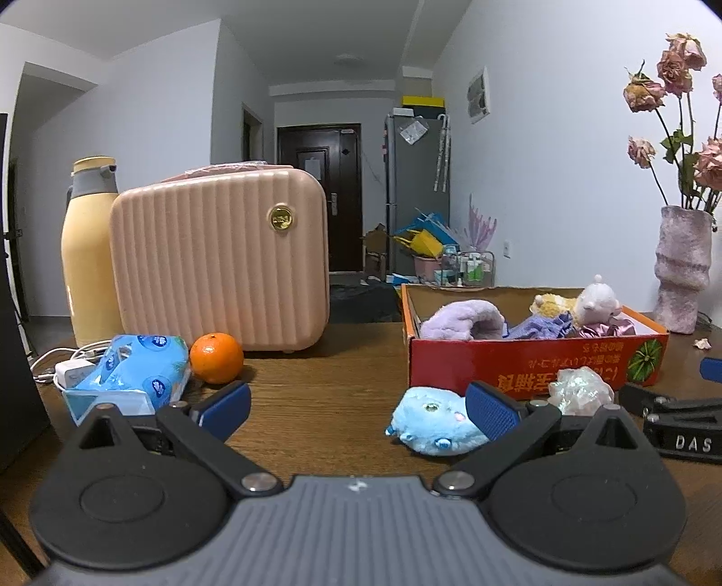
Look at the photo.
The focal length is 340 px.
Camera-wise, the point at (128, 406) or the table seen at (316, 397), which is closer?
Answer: The point at (128, 406)
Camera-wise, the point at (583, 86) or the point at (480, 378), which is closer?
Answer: The point at (480, 378)
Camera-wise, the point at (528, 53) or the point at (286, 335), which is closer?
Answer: The point at (286, 335)
